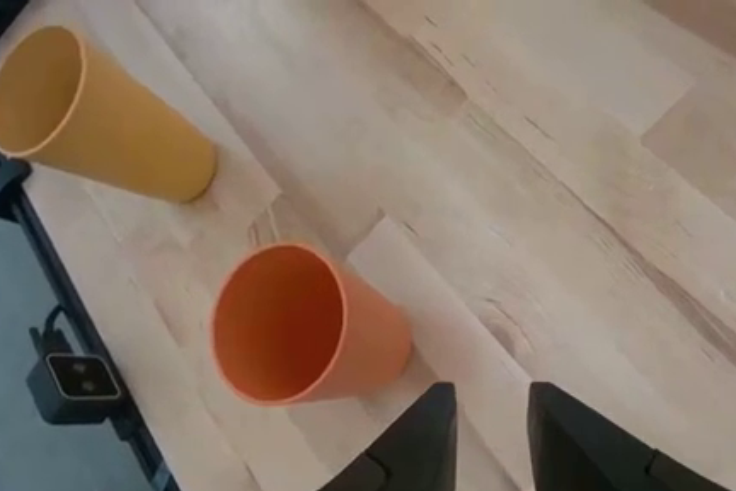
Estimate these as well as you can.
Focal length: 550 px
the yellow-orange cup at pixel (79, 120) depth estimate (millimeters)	321
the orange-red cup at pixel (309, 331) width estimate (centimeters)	10.4
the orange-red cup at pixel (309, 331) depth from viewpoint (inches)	13.0
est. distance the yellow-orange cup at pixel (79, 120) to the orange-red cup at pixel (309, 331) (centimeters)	18.3
